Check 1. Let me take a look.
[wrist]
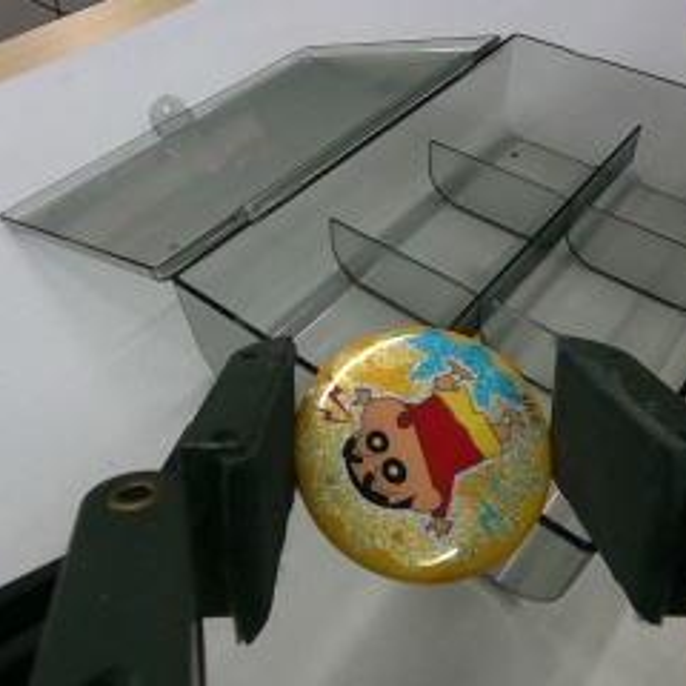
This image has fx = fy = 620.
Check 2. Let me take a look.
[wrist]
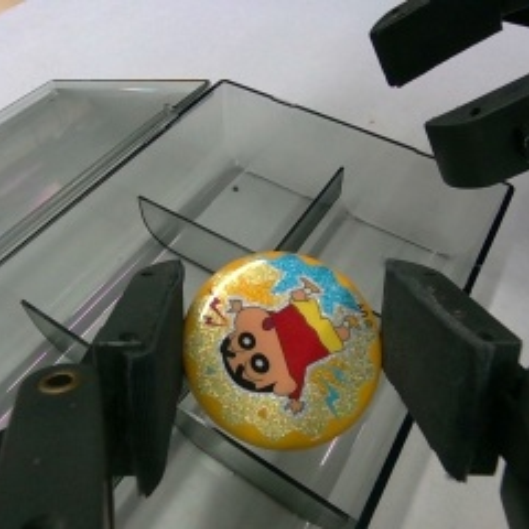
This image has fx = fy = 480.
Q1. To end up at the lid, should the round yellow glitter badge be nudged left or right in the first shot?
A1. left

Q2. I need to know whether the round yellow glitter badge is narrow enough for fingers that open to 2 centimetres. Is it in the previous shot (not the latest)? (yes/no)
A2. No

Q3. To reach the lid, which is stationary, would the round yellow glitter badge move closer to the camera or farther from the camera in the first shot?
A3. farther

